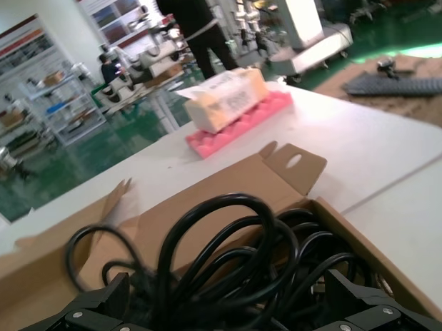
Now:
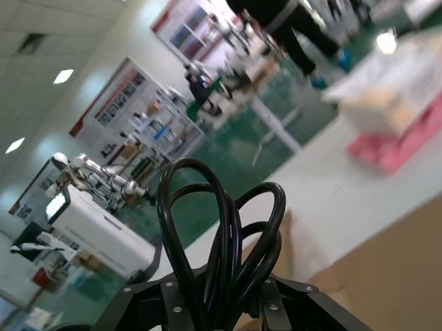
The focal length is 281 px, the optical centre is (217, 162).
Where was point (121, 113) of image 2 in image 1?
[12, 72]
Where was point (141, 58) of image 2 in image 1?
[53, 21]
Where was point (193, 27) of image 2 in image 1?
[122, 12]
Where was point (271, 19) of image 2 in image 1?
[194, 32]
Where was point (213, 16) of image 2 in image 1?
[146, 9]
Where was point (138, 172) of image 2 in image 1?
[17, 144]
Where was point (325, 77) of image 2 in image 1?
hidden
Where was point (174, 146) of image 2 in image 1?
[69, 126]
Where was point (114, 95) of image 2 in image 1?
[8, 49]
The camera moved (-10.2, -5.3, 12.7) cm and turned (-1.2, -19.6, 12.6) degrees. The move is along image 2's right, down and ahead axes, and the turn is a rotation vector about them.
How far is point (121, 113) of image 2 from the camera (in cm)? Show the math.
Same point in image 1: (12, 72)
Lens distortion: small
Without the rotation = (12, 72) rotated by (1.2, 19.6, -12.6) degrees = (121, 111)
Shift in y = 111 - 113 = -2 px, too small to triangulate
Depth by eye ≈ 659.9 cm
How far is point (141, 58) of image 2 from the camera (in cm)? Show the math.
Same point in image 1: (53, 21)
Lens distortion: small
Without the rotation = (53, 21) rotated by (1.2, 19.6, -12.6) degrees = (140, 58)
Shift in x = 140 - 141 = -1 px, too small to triangulate
Depth by eye ≈ 640.9 cm
